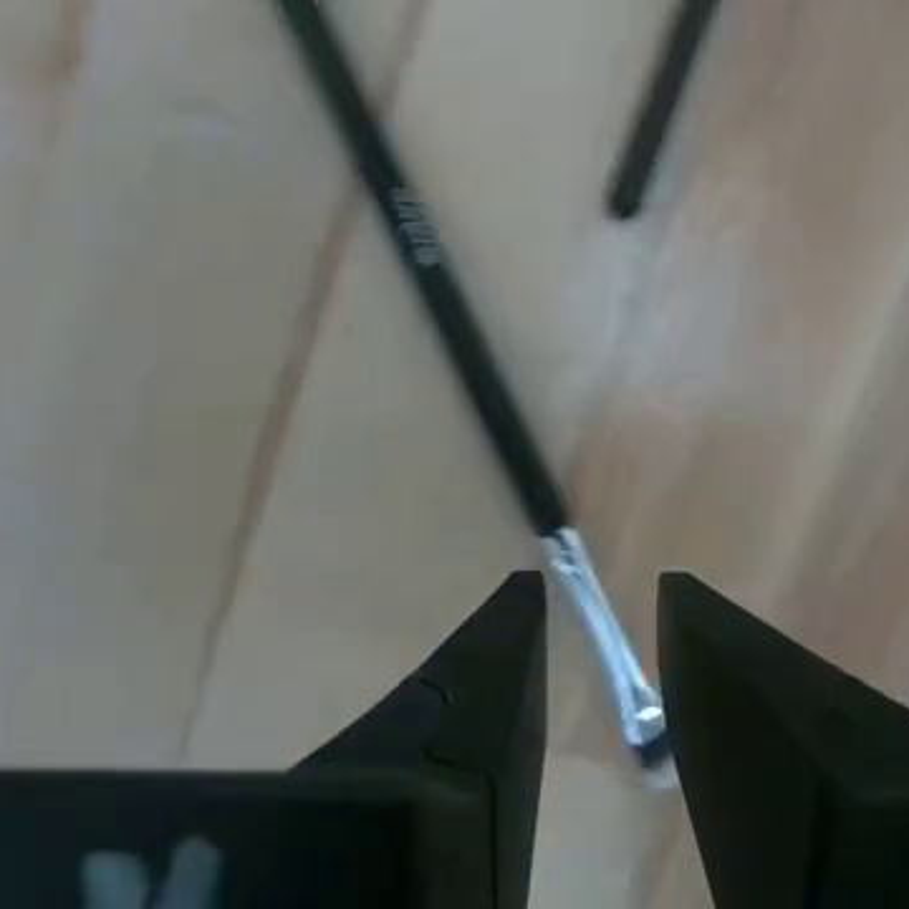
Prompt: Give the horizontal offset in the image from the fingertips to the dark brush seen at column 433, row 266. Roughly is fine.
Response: 24 millimeters left

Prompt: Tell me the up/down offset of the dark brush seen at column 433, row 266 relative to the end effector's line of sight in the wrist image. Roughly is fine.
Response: 39 millimeters up

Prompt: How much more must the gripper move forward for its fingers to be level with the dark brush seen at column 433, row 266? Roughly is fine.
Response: 30 millimeters

